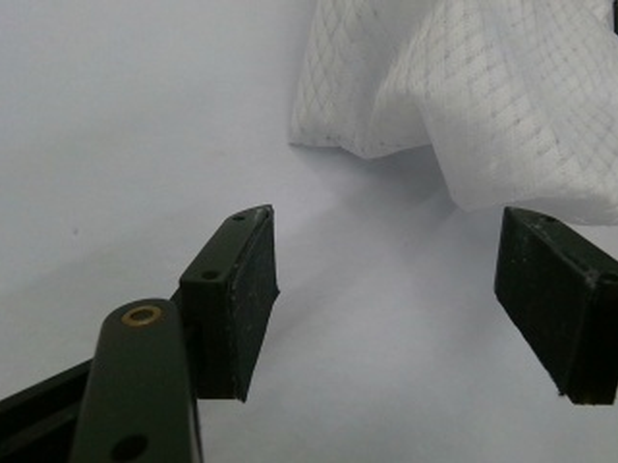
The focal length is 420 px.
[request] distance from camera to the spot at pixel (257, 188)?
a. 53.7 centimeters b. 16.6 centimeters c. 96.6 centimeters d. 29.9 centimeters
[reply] b
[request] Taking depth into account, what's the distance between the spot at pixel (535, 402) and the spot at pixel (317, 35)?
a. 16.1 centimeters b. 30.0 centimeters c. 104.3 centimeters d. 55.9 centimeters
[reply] a
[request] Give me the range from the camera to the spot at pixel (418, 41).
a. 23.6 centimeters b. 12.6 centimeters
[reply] b
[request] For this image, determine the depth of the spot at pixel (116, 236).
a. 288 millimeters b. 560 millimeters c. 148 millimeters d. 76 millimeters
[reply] c
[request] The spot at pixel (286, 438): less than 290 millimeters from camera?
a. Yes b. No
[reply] a
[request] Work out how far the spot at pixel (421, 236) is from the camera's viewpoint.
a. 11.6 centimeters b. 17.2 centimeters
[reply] b
